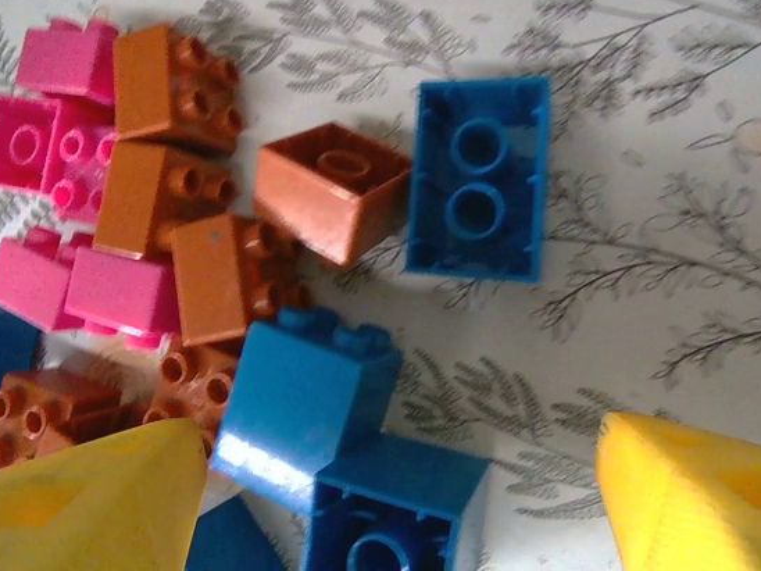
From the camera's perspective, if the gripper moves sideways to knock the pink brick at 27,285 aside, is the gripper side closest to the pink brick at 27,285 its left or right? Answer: left
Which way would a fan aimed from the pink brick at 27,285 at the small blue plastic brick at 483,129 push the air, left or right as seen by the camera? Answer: right
